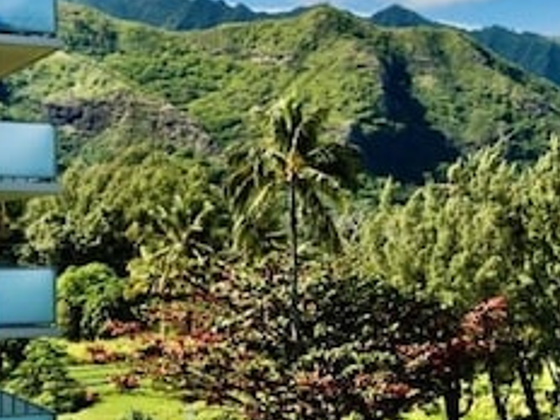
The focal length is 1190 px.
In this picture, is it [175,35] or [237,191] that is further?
[175,35]

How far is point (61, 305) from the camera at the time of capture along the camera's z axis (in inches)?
992

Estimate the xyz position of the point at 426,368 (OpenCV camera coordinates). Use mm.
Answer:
(2273, 2459, 18277)

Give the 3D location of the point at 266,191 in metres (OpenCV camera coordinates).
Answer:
(-0.20, -0.27, 18.84)

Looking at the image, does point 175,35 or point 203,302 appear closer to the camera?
point 203,302

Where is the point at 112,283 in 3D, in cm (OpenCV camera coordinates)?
(-349, 155, 2504)

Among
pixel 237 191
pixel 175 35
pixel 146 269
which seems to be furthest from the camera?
pixel 175 35

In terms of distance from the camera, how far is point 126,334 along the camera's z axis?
2032 centimetres

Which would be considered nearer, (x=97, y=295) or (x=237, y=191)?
(x=237, y=191)

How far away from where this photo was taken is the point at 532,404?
20.2 m

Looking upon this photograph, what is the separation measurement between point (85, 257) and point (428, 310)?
11.1m

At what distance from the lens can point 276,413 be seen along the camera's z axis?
1776cm

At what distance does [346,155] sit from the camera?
19027 millimetres

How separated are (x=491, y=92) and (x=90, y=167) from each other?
51.4 ft

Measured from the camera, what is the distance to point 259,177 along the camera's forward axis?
1896cm

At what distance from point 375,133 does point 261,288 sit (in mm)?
19853

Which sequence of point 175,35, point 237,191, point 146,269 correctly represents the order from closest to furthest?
point 237,191, point 146,269, point 175,35

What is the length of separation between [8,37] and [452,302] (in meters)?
10.5

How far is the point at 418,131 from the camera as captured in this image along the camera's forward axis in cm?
3879

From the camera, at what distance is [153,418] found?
21133mm

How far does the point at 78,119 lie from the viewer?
121ft

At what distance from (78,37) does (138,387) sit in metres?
21.1

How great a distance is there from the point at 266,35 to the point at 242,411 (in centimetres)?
2571
